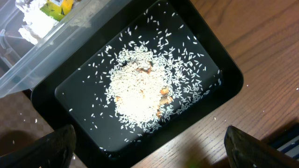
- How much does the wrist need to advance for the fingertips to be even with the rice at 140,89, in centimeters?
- approx. 15.0 cm
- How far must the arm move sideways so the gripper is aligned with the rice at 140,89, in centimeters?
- left by 1.4 cm
